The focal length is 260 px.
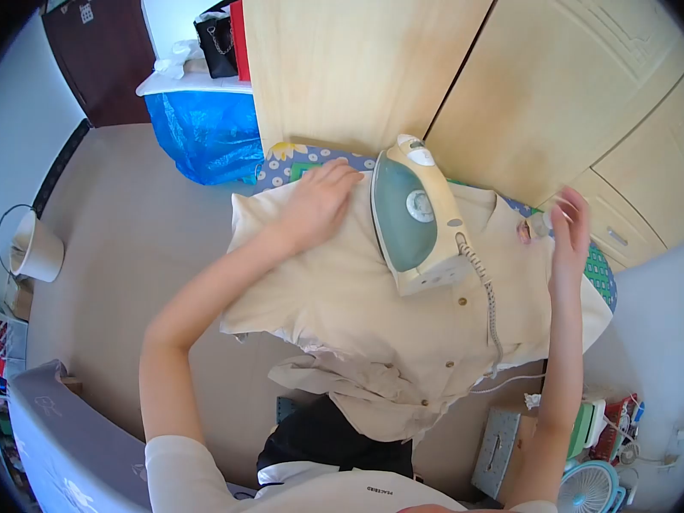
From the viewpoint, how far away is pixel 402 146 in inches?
12.64

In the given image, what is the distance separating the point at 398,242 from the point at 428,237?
0.04 meters

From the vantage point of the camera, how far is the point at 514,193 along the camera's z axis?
0.44m

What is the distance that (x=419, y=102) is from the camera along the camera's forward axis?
325mm

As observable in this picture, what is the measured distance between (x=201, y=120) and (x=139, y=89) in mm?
271

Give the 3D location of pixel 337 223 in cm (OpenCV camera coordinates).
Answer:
(-0.6, -4.3, 34.2)

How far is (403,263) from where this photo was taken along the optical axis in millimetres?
325

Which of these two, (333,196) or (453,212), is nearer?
(453,212)

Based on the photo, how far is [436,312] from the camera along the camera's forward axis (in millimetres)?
344

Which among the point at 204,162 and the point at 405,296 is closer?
the point at 405,296

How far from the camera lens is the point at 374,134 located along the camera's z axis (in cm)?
40.3

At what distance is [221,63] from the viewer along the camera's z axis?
18.86 inches

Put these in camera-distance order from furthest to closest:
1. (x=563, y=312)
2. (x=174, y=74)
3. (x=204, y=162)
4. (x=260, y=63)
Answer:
(x=204, y=162), (x=174, y=74), (x=260, y=63), (x=563, y=312)

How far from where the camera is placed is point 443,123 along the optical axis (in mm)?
355

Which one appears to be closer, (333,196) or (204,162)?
(333,196)

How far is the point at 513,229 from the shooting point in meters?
0.41

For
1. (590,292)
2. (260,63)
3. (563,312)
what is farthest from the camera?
(590,292)

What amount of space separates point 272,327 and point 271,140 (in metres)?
0.35

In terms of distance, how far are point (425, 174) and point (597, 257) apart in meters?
0.57

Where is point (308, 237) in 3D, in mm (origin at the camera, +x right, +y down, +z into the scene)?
(-41, -24, 319)

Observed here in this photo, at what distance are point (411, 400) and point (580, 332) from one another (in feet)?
0.96

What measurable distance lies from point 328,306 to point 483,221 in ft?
1.02

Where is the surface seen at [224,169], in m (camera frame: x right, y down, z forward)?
(-0.377, -0.280, 0.753)
